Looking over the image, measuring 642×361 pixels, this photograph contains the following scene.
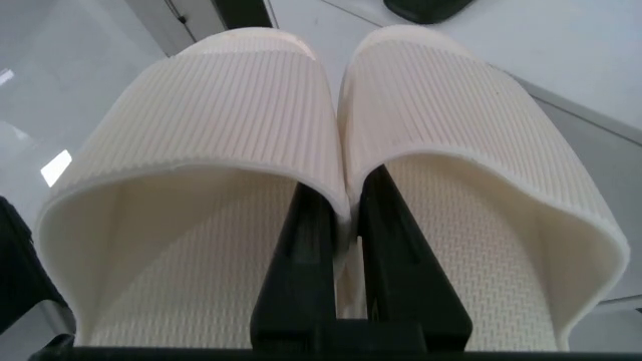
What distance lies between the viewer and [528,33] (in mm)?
277

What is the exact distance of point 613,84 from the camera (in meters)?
0.241

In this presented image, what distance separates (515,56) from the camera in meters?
0.275

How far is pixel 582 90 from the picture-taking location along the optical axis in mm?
247

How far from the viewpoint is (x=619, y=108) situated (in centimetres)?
23.3
